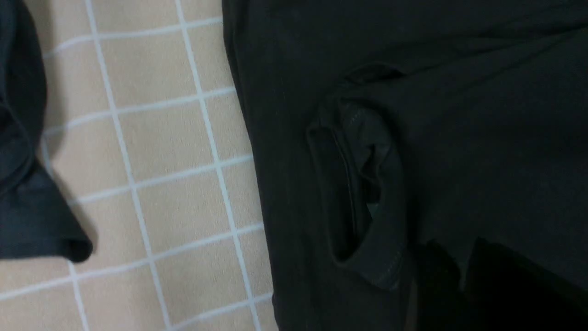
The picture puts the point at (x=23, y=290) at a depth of 22.7 centimetres.
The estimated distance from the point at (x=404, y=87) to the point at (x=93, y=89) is 17.7 centimetres.
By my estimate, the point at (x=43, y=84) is 22.5 centimetres from the camera.
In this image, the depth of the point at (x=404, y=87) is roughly 24.6 centimetres.
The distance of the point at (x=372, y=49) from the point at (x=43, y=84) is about 18.4 centimetres.
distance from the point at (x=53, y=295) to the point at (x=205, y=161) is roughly 11.0 centimetres
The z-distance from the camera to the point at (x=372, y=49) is 24.6 centimetres.
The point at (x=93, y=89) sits 23.0 centimetres from the camera.
